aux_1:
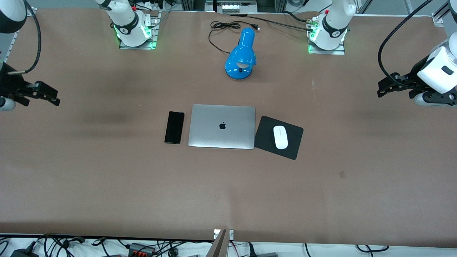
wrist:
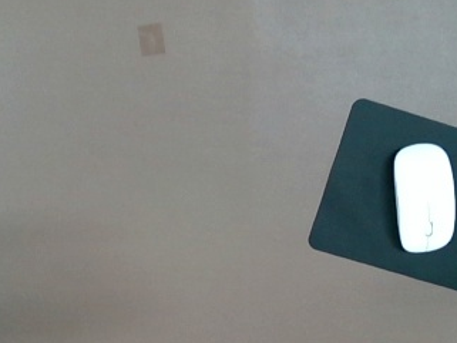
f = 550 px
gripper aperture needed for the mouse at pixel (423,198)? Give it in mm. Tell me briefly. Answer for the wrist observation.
roughly 60 millimetres
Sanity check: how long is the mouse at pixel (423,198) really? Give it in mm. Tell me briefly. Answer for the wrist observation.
Somewhere around 111 millimetres.
